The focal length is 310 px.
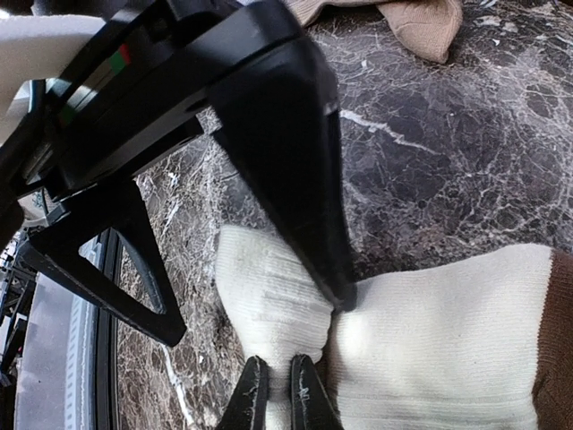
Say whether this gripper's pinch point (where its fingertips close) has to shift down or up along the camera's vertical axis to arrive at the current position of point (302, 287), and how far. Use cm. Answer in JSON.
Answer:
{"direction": "up", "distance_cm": 2.9}

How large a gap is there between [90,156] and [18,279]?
11.095 feet

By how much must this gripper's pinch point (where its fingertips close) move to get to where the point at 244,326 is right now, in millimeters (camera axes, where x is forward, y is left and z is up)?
(1, 11, 16)

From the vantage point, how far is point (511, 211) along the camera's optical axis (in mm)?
82

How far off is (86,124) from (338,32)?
0.687ft

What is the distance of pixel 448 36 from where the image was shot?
0.12 meters

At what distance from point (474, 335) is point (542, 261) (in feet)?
0.10

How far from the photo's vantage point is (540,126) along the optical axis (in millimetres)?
84

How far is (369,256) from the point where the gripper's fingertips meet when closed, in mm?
53

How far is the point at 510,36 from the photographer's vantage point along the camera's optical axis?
0.11 m

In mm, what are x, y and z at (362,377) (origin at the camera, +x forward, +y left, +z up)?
(87, -27, -52)

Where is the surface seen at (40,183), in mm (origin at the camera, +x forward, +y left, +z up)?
(88, 86, 12)

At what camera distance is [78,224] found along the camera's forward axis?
0.339 ft

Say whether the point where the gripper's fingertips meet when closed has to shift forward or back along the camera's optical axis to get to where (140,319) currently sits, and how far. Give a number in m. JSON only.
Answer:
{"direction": "forward", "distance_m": 0.019}

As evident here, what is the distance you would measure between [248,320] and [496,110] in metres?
0.13

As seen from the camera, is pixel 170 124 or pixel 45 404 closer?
pixel 170 124

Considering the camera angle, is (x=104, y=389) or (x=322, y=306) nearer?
(x=322, y=306)

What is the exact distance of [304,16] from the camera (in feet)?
0.81

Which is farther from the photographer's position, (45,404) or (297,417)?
(45,404)

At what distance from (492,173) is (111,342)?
0.881 ft

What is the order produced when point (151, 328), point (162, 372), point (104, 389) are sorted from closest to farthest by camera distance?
1. point (151, 328)
2. point (162, 372)
3. point (104, 389)

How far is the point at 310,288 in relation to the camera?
0.318 ft

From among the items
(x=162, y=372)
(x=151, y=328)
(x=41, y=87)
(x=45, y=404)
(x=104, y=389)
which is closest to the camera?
(x=41, y=87)

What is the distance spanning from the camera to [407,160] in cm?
11.9

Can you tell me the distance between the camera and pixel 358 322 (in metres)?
0.10

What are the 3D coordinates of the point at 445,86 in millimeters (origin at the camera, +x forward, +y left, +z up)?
(122, -79, 61)

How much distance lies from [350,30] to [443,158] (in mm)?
147
